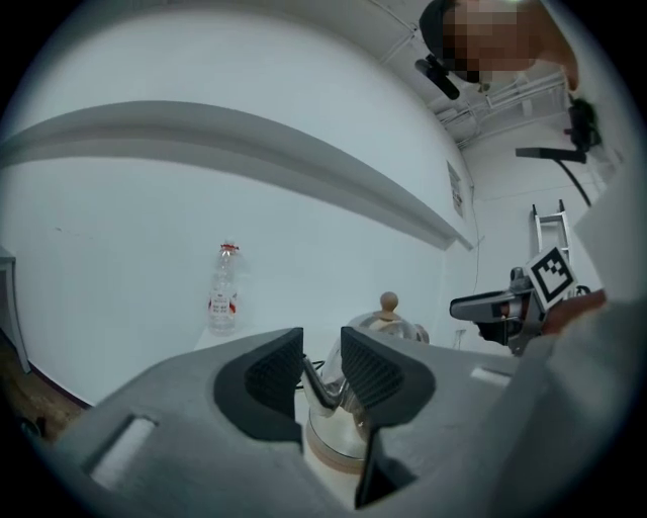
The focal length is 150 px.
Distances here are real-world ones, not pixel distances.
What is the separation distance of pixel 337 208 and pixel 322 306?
1.396ft

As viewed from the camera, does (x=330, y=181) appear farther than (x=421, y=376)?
Yes

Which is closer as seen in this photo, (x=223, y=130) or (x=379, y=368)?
(x=379, y=368)

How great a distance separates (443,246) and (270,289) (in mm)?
1453

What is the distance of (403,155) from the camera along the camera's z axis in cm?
66.5

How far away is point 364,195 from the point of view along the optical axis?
0.729 meters

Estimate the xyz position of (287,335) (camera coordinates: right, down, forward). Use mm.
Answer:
(-25, 53, 96)

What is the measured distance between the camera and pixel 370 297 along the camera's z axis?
75.1 cm

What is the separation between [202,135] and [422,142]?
125.0cm

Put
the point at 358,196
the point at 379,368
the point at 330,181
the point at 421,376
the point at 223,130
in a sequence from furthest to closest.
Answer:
the point at 358,196 > the point at 330,181 > the point at 223,130 > the point at 379,368 > the point at 421,376

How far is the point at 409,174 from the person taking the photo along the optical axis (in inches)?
26.76

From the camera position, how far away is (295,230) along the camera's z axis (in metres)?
0.570

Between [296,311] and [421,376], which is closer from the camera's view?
[421,376]

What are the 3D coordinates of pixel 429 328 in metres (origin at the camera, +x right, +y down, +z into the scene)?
(0.909, 0.615, 1.101)

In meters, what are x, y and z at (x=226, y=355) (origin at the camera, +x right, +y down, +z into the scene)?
(-0.049, 0.050, 0.062)

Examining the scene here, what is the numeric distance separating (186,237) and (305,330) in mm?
554

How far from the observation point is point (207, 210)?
1.393ft

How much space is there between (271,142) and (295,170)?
5.67 inches

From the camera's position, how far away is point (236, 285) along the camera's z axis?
0.473m

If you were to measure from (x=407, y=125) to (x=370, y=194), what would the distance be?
602 mm

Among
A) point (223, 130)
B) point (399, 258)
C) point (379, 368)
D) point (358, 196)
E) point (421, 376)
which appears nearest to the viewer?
point (421, 376)

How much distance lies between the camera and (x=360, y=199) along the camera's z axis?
0.717 meters

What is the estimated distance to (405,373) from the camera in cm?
5.2
